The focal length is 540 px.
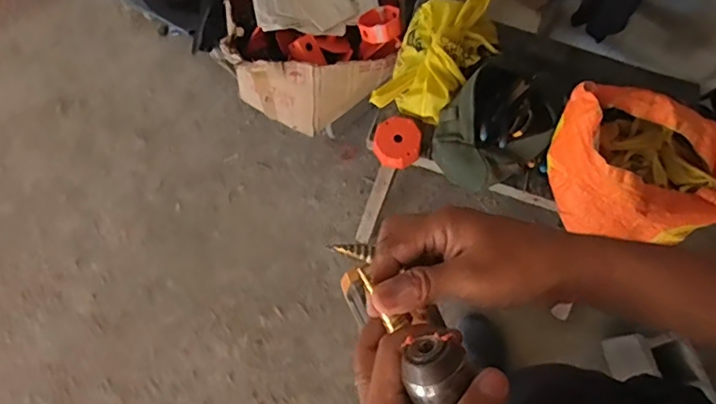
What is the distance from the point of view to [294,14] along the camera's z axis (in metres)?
1.28

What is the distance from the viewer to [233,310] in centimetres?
148.7

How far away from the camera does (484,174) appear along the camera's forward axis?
3.544ft

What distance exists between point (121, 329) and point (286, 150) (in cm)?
66.9

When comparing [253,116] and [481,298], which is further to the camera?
[253,116]

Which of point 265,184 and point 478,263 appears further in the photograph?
point 265,184

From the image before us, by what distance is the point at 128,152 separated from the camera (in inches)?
65.03

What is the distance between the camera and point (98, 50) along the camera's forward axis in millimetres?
1727

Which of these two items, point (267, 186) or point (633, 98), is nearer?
point (633, 98)

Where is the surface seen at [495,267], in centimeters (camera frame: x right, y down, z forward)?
(8.3, 3.9, 32.4)

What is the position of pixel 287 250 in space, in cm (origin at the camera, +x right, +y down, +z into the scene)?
(-20.0, 13.6, 154.9)

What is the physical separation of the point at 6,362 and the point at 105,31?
40.63 inches

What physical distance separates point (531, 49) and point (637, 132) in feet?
1.10

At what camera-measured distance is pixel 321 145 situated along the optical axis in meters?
1.64

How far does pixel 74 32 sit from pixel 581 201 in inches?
64.51

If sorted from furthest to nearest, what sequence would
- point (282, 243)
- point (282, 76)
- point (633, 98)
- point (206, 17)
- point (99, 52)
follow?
point (99, 52) → point (282, 243) → point (206, 17) → point (282, 76) → point (633, 98)

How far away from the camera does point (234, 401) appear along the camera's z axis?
1.42 metres

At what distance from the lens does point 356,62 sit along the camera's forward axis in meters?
1.29

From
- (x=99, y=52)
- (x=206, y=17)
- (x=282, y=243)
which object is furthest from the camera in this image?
(x=99, y=52)

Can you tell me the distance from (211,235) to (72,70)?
2.297 ft

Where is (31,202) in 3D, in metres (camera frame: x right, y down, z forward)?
(-0.949, -0.001, 1.607)

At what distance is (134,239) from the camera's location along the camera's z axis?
1.57 metres

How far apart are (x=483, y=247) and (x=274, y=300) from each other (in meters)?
1.23
